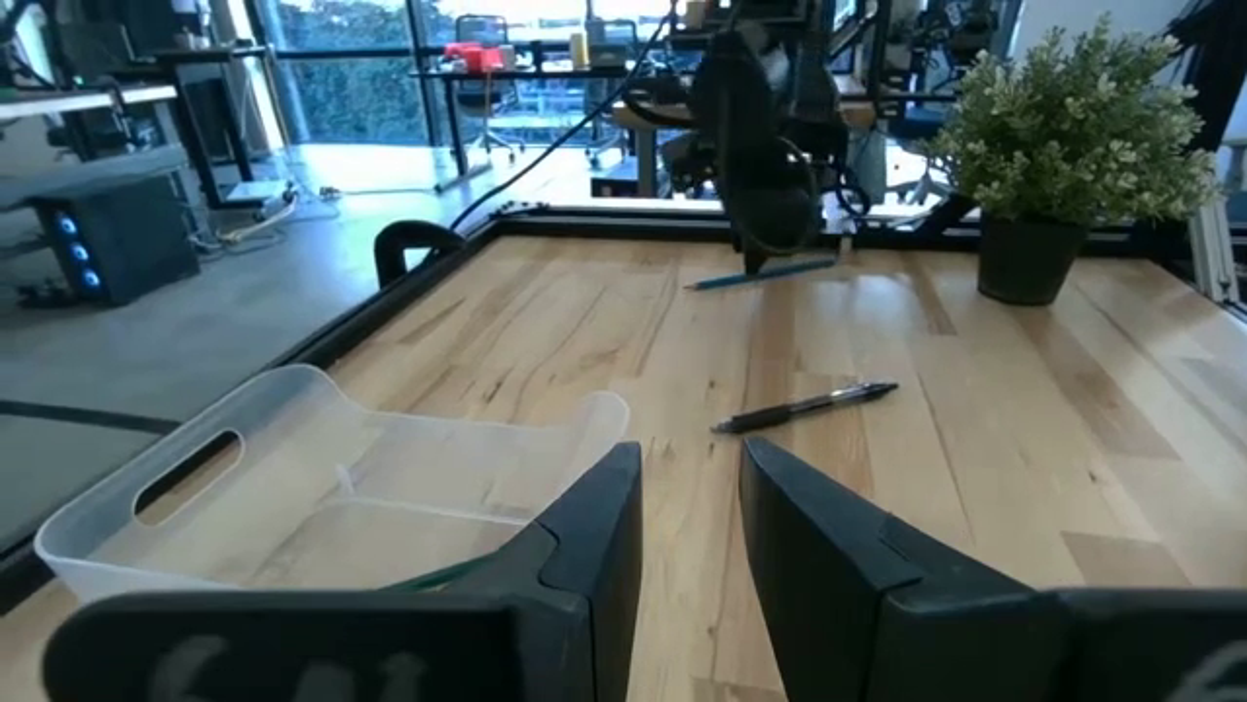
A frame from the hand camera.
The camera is 0.239 metres above the table.
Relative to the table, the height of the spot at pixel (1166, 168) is 0.128 metres.
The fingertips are 0.169 metres off the table.
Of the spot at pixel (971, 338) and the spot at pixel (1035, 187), the spot at pixel (1035, 187) is higher.
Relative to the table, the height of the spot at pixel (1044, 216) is 0.082 metres.
